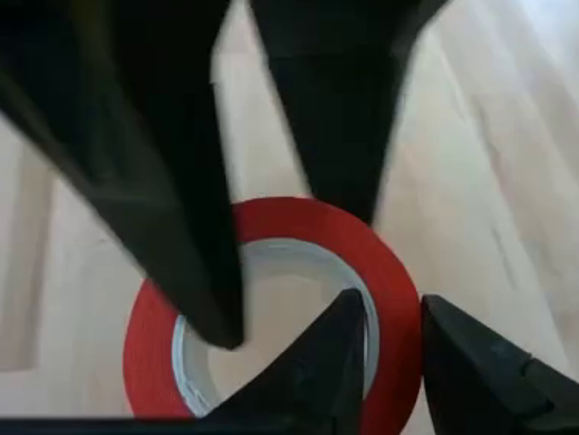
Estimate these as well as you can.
How far from the surface at 123,277 is the surface at 556,272 (millimetres)? A rough figure will do. Reply in plain English. -> I get 166 mm.
Which is nearer to us in this shot, the surface at 455,171 or the surface at 231,197? Reply in plain English. -> The surface at 231,197 is the nearer one.
Is the surface at 324,326 more remote from the camera than the surface at 556,272? -> No.
Say the depth of the surface at 123,277. Use millimetres. A rough figure will do. Reply in plain English. -> Estimated at 165 mm.
Which one is closer to the lens, the surface at 475,14 or the surface at 168,277, in this image? Reply in plain English. -> The surface at 168,277 is nearer.
